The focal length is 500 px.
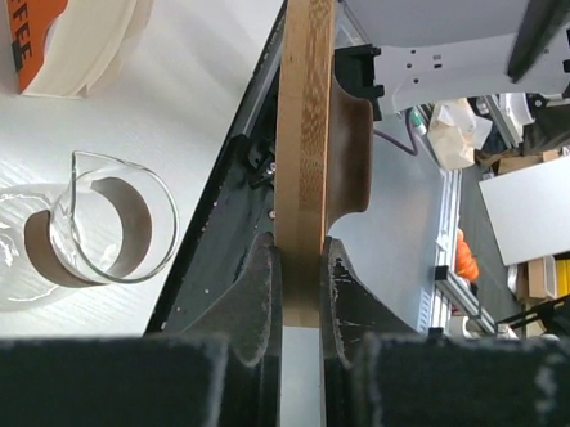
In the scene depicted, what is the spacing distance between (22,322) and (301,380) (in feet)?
1.19

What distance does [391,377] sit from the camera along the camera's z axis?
33 millimetres

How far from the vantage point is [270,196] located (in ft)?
1.98

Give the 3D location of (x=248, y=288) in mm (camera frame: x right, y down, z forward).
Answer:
(-7, 15, 104)

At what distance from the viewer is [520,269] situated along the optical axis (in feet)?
12.26

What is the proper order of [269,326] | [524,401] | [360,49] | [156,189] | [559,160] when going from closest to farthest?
[524,401] → [269,326] → [156,189] → [360,49] → [559,160]

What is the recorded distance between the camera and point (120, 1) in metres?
0.37

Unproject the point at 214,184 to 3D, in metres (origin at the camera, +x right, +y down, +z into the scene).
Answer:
(-0.076, -0.032, 0.547)

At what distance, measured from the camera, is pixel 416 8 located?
31.58 inches

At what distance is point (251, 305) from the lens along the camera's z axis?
3.72 inches

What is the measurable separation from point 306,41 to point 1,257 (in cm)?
33.1

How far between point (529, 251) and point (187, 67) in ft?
11.86

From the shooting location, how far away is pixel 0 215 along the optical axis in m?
0.37

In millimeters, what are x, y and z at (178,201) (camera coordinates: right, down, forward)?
(-105, -13, 502)

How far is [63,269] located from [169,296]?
0.19 metres

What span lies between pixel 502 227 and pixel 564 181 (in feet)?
1.76

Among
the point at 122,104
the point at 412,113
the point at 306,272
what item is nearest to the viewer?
the point at 306,272

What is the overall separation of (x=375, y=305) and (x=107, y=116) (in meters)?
0.41

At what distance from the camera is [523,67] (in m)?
0.16

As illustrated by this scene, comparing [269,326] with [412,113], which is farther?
[412,113]

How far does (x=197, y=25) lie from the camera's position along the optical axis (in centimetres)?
55.9

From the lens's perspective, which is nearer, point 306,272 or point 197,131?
point 306,272

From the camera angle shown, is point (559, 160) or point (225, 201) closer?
point (225, 201)
